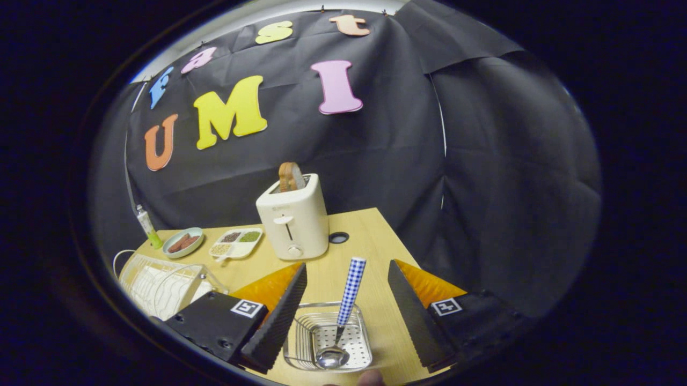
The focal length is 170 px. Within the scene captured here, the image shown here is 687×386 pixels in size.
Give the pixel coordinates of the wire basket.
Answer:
(328,343)

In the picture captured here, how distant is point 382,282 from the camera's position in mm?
272

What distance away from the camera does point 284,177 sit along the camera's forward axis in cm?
38.0

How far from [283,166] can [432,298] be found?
405 millimetres

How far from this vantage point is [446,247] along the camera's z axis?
29.29 inches

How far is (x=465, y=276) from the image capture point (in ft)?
1.93

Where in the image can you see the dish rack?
[161,283]

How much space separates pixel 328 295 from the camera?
25.0 cm

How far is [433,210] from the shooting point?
773mm

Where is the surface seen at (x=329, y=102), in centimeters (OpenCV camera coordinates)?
(-7.0, -39.7, 53.9)

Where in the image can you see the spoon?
[343,316]

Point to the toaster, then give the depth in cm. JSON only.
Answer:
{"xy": [294, 216], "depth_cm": 31.4}

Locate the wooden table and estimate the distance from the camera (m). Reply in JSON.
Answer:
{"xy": [365, 241], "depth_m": 0.408}

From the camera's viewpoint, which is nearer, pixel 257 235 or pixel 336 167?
pixel 257 235

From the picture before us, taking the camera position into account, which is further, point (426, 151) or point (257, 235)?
point (426, 151)

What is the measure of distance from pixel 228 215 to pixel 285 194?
48.8cm

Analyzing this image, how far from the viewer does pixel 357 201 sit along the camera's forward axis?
27.24 inches

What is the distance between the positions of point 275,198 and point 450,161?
0.69 m

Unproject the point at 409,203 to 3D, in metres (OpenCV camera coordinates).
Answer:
(0.268, 0.030, 0.732)

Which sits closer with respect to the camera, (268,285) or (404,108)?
(268,285)

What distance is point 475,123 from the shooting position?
434 millimetres

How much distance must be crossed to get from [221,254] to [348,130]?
24.51 inches
